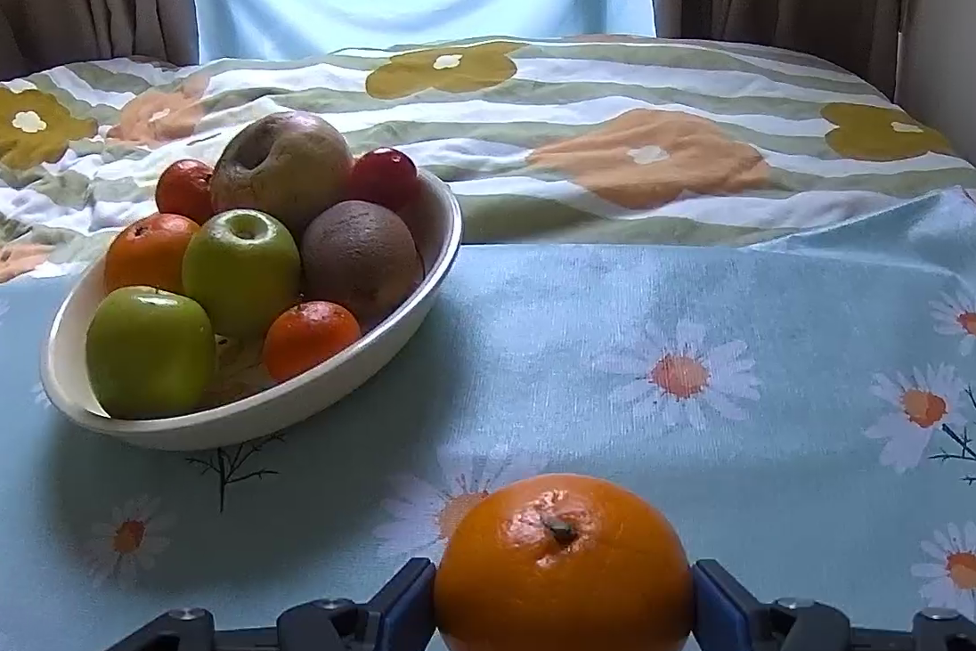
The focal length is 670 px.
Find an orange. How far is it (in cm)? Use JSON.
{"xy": [565, 593], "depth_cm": 11.5}
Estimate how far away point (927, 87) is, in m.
1.025
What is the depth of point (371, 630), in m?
0.098
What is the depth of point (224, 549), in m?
0.198
